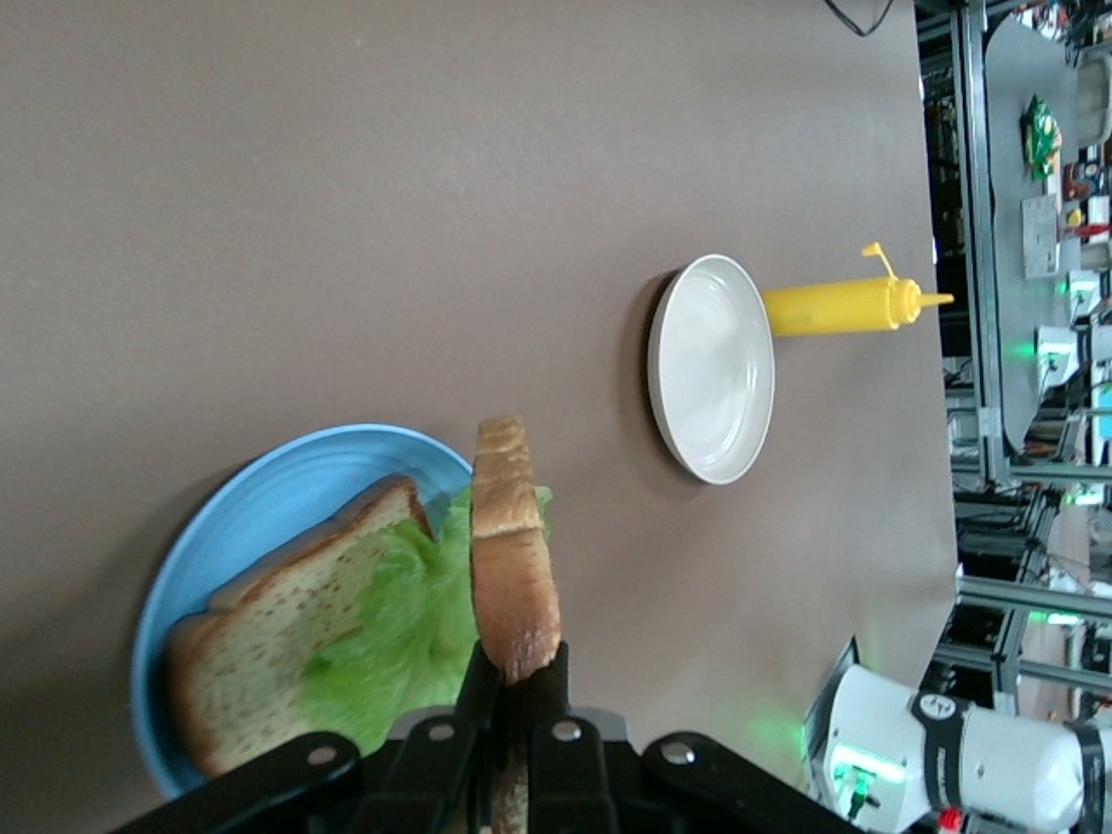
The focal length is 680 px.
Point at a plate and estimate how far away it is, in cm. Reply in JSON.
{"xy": [713, 369], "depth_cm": 62.2}
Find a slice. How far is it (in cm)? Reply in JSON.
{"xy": [237, 659], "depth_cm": 29.4}
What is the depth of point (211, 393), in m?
0.30
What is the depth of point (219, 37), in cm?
30.6
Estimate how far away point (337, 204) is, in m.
0.35
